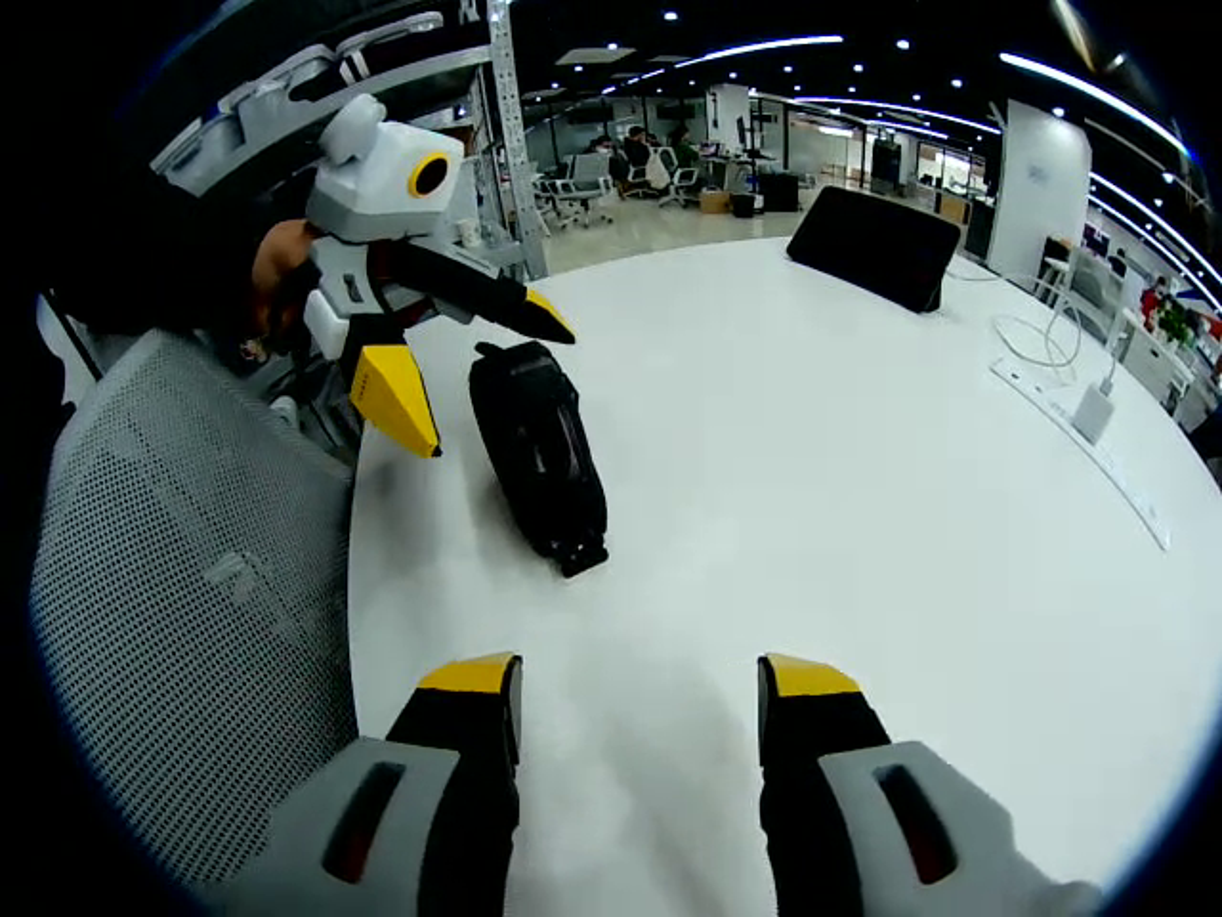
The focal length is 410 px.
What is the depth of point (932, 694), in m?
0.121
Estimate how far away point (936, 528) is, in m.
0.180
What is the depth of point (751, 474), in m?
0.224
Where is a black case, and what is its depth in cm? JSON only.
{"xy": [524, 400], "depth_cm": 16.3}
